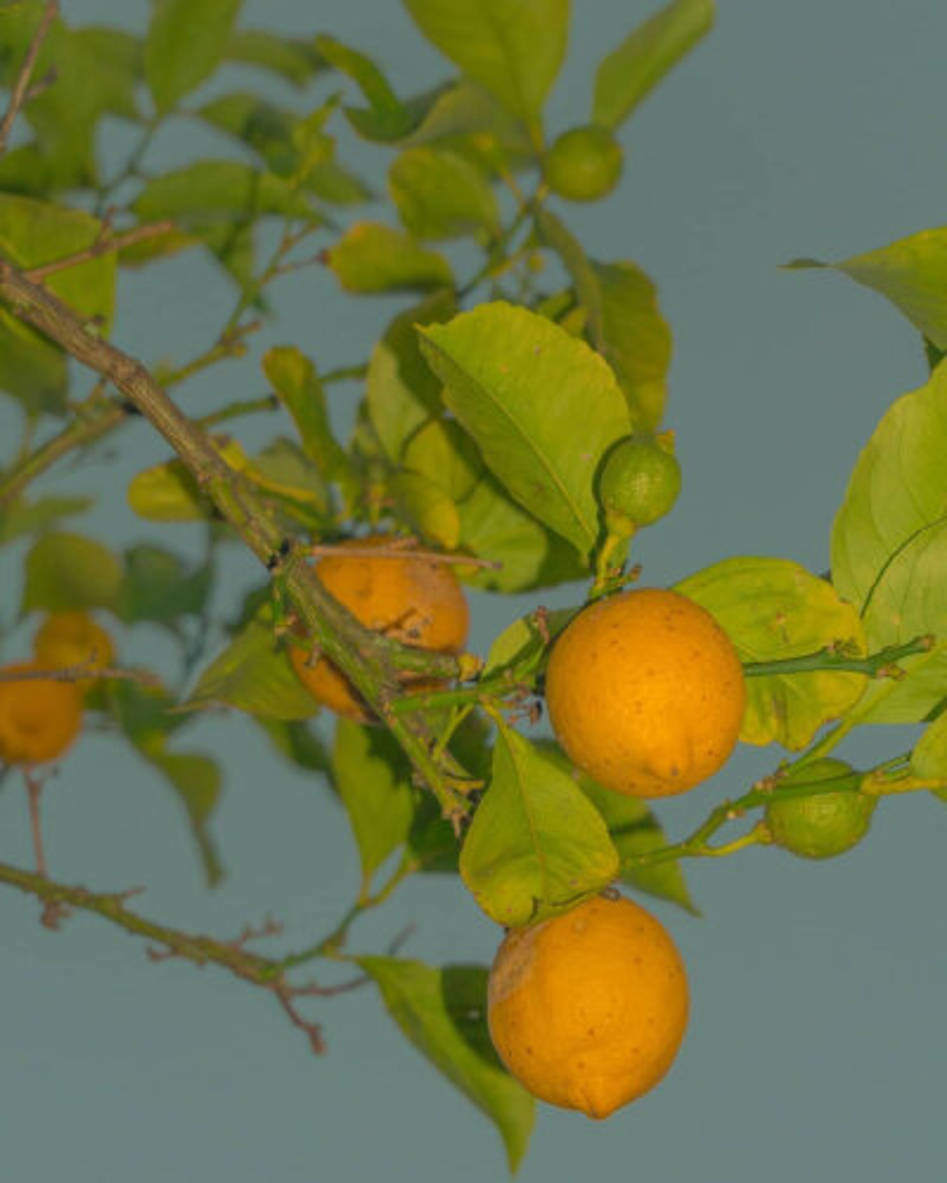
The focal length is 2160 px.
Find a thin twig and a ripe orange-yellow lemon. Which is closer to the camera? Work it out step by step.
Thin twig: at (100, 249), depth ≈ 82.4 cm
Ripe orange-yellow lemon: at (588, 1006), depth ≈ 67.2 cm
Comparison: 67.2 < 82.4
Closer to the camera: ripe orange-yellow lemon
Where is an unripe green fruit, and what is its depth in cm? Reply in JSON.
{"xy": [820, 815], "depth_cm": 68.2}
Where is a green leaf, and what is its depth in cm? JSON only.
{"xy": [533, 410], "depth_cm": 70.4}
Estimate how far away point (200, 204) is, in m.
0.976
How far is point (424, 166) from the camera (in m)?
0.916
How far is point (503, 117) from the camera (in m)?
0.938
